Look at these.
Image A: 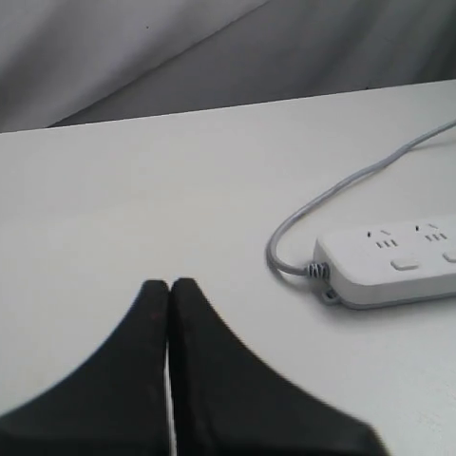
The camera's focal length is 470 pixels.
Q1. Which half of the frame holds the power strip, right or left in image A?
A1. right

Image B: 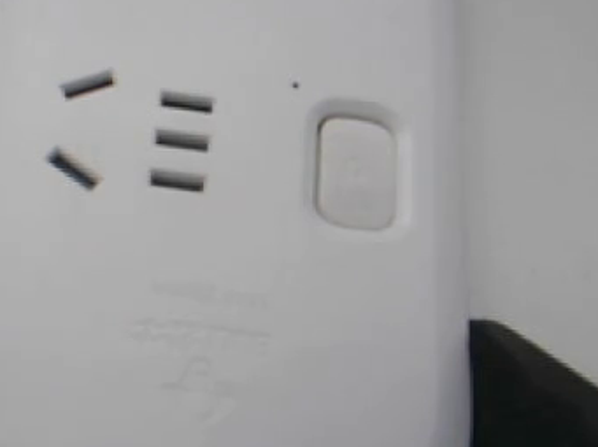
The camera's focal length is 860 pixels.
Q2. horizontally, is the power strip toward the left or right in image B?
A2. left

